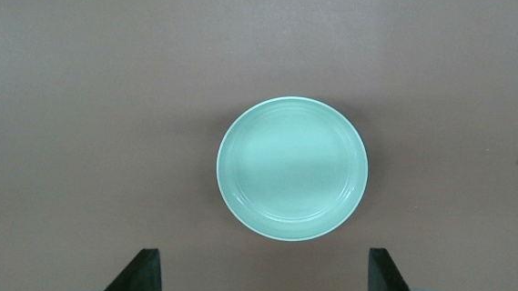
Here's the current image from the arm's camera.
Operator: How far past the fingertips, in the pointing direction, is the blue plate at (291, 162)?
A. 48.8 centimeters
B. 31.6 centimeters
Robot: B.
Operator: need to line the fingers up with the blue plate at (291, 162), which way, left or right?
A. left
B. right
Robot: B.
